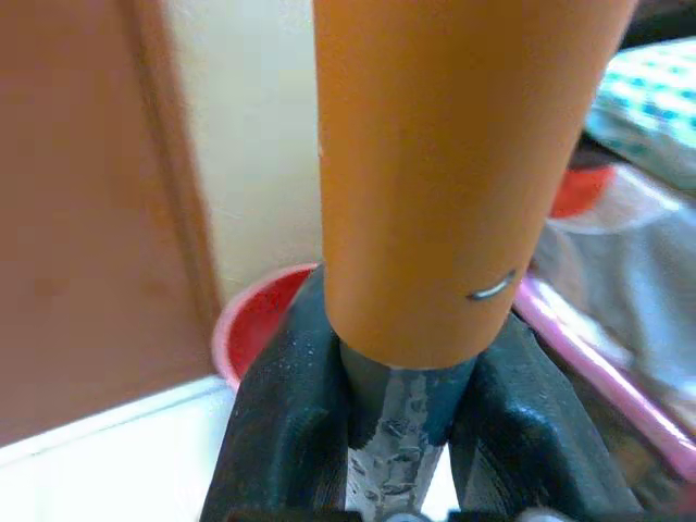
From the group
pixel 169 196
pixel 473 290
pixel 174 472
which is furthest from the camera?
pixel 174 472

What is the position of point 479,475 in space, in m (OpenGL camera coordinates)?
(0.019, -0.033, -0.067)

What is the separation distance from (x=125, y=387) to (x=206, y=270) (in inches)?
11.81

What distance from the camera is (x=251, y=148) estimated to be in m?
0.635

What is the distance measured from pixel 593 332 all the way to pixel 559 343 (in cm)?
4.7

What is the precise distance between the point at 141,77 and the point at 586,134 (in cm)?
55.4

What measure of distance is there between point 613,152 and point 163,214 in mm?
608

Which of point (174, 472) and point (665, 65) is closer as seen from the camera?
point (665, 65)

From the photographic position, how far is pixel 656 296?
20.94 inches

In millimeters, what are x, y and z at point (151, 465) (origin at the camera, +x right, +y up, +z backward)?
(-348, -356, -766)

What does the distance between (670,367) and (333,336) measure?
0.615 m

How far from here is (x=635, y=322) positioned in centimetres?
55.9

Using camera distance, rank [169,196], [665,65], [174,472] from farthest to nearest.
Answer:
[174,472] > [169,196] > [665,65]

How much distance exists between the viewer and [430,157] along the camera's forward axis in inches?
1.92

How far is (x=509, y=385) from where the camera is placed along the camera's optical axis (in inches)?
2.43

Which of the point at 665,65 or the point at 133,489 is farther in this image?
the point at 133,489

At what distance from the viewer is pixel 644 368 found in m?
0.556

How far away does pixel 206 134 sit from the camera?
23.23 inches

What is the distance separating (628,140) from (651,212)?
0.091 metres

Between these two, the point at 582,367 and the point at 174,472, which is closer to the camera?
the point at 582,367

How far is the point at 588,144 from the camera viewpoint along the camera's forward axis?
1.886 feet

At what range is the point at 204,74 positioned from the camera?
0.540 meters

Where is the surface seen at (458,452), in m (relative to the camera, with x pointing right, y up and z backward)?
(0.018, -0.032, -0.073)
